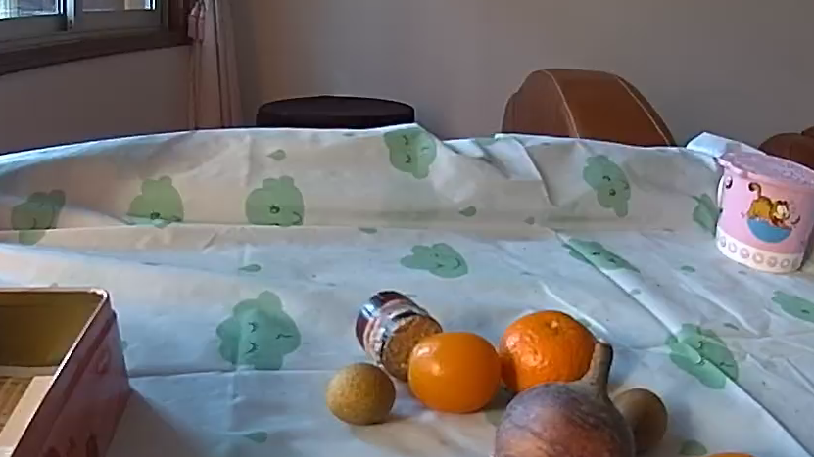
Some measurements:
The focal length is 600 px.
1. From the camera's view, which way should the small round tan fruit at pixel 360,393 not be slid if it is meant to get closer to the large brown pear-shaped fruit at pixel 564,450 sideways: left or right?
left
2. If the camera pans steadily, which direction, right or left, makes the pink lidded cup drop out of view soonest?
left
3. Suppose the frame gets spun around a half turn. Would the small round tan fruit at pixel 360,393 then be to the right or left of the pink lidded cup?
right
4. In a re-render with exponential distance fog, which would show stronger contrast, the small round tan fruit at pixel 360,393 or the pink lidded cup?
the small round tan fruit
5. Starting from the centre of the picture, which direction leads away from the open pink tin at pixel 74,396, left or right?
right
